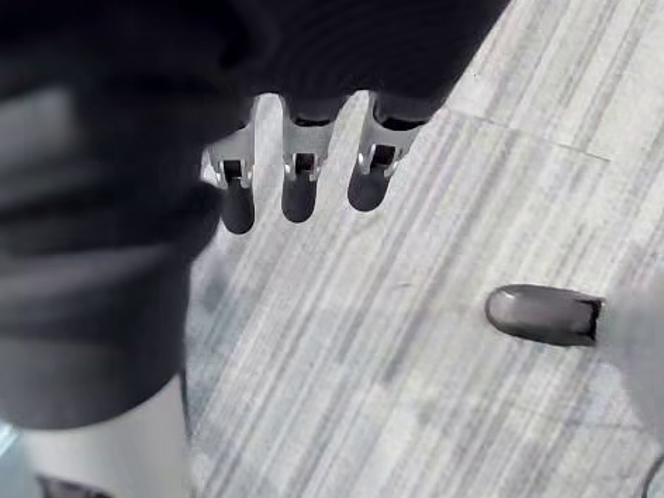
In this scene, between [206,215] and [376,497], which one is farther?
[376,497]

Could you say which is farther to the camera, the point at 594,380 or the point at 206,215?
the point at 594,380

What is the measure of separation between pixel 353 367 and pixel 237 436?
19.4cm

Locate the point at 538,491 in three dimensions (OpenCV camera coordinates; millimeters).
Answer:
(239, 285, 531)

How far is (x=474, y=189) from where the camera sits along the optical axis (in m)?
0.595

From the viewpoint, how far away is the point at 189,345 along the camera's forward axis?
62.5 cm

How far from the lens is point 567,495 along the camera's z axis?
52.7 centimetres

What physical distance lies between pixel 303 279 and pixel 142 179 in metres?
0.569

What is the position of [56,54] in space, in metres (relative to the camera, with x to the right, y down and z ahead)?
(-0.025, -0.018, 0.036)

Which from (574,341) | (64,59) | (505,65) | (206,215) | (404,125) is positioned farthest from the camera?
(505,65)

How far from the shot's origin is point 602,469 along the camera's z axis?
20.73 inches

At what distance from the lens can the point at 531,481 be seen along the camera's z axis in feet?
1.752

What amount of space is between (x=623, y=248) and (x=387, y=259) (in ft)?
0.908

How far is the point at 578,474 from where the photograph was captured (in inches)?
20.83

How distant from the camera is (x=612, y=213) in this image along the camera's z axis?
56.5 cm

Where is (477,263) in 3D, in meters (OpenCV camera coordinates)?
(0.187, 0.020, 0.580)

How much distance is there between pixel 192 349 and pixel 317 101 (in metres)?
0.593

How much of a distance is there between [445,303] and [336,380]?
177mm

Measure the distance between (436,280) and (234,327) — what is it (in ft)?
0.961

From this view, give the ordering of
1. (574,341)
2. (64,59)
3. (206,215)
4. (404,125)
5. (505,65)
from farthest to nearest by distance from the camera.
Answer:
(505,65)
(574,341)
(404,125)
(206,215)
(64,59)

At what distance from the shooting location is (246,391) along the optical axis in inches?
23.63

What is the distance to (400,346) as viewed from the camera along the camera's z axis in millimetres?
578

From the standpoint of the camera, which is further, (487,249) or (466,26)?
(487,249)
